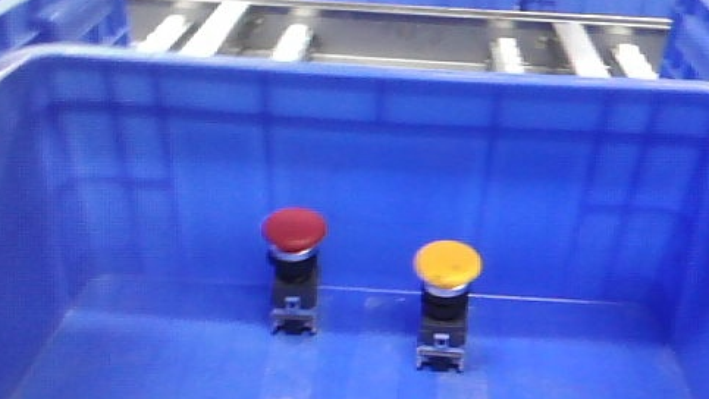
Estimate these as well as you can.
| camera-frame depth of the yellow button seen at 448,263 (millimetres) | 391 |
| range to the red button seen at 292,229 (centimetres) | 40.9 |
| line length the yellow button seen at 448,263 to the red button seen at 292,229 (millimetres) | 91 |
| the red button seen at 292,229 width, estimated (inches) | 1.4 |
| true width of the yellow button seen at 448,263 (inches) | 1.5 |
